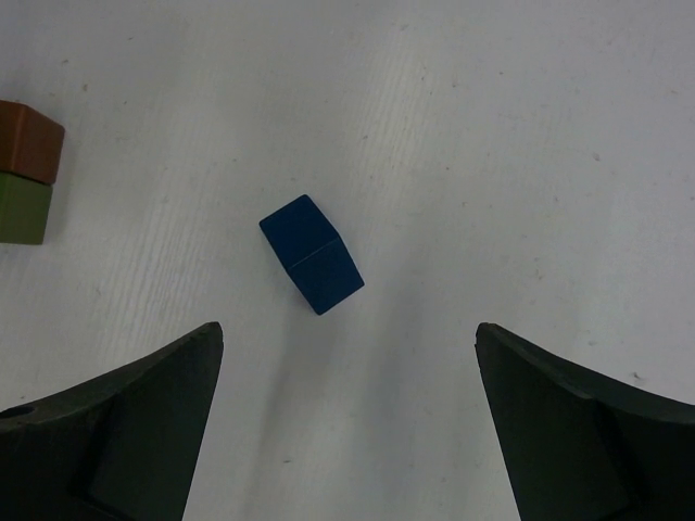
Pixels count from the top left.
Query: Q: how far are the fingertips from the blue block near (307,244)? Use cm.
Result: 6 centimeters
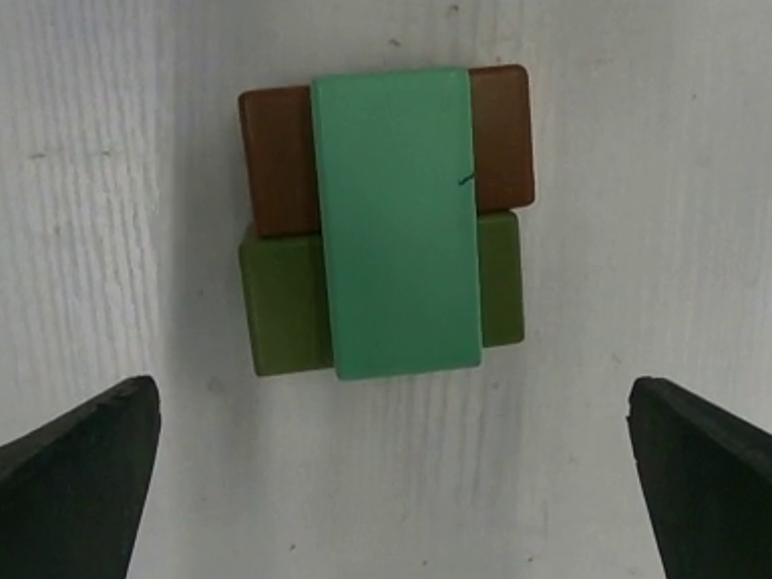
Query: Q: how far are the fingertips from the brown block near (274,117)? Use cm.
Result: 6 centimeters
